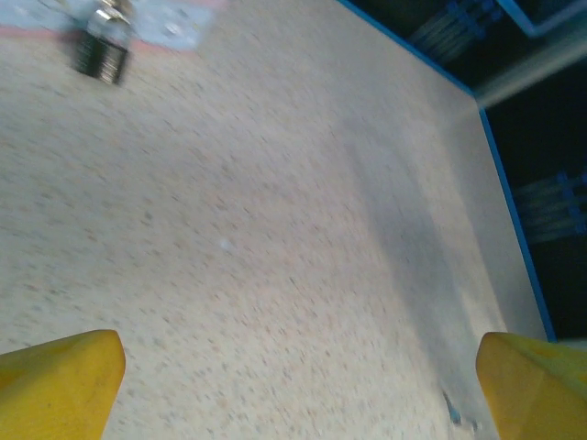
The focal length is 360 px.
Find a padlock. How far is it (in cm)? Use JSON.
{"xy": [103, 49], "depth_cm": 25.8}
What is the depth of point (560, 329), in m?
0.689
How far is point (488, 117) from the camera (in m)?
0.866
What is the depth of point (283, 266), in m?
0.327
